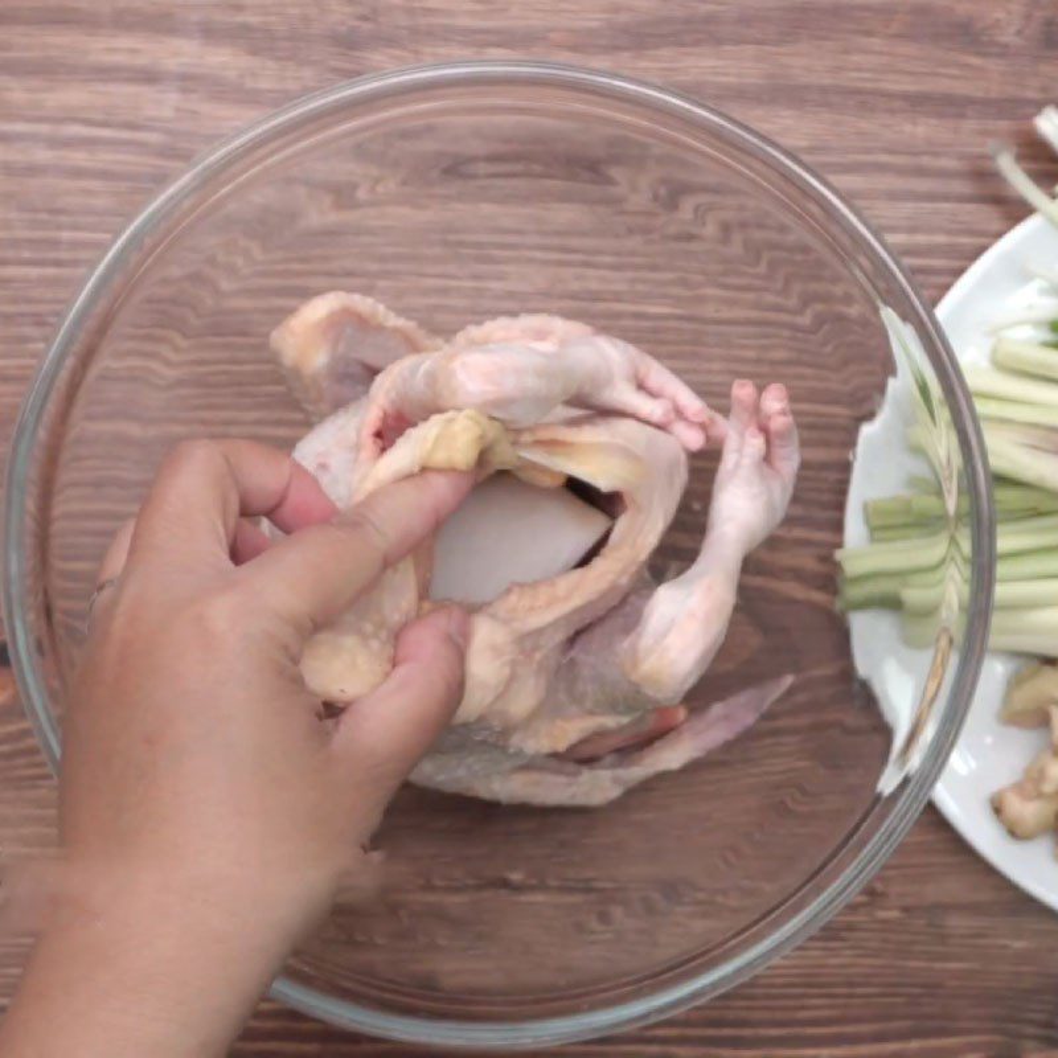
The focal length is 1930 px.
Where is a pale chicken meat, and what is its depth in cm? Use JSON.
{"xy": [566, 579], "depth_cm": 55.8}
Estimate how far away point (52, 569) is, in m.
0.59
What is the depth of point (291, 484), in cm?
52.6
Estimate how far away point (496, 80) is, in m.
0.58
